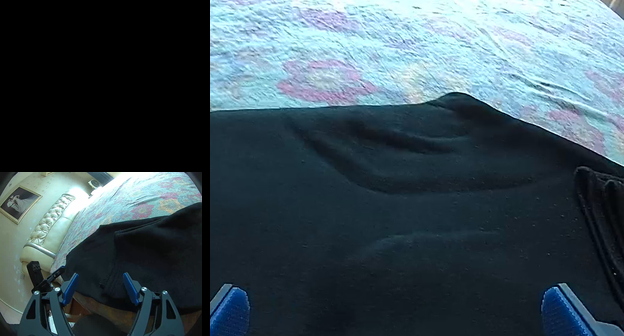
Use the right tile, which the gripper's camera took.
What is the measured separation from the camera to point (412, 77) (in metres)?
0.321

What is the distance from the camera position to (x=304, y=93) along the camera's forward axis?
25.9cm

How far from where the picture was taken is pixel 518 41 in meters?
0.482

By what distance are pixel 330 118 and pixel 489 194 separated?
11.2 cm

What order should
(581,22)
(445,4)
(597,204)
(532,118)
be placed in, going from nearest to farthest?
(597,204), (532,118), (445,4), (581,22)

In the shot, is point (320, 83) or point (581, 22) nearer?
point (320, 83)

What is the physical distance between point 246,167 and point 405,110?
11.7 cm

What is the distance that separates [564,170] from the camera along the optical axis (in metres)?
0.274

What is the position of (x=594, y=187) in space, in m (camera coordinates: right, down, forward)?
(0.133, 0.013, 0.253)

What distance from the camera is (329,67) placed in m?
0.293

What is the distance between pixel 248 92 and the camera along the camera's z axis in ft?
0.797

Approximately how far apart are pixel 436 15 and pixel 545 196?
304mm

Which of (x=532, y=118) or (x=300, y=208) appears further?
(x=532, y=118)

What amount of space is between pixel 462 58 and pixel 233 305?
341 millimetres

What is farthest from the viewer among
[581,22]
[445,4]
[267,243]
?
[581,22]

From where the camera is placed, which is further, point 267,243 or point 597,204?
point 597,204

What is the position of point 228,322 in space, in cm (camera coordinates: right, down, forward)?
(-5.6, 4.6, 9.2)

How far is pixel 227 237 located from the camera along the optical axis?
15.9 cm

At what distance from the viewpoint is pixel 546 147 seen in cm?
28.3

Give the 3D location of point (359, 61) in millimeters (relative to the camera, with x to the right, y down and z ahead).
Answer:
(-50, -95, 314)

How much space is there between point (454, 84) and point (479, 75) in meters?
0.046

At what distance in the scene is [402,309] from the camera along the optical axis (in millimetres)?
162
